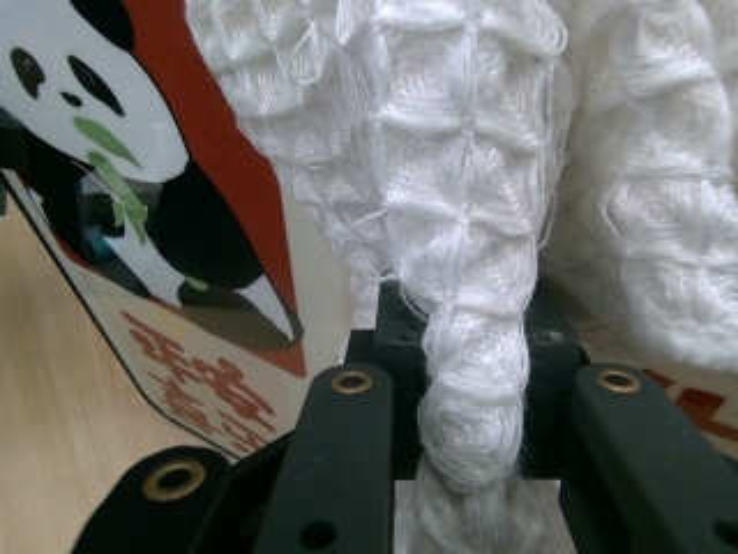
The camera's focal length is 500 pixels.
Of point (455, 532) and point (84, 504), nearest the camera position is point (455, 532).
The estimated depth of point (483, 130) from the camera is 0.067 m.
Looking through the camera, point (529, 280) is about 0.074 m away.
Of point (545, 259) and point (139, 222), the camera is closer to point (545, 259).
From the viewpoint of this photo, point (614, 278) is 0.077 m away.
In the real scene, point (483, 130) and point (139, 222) are separated by 0.157 m, point to point.
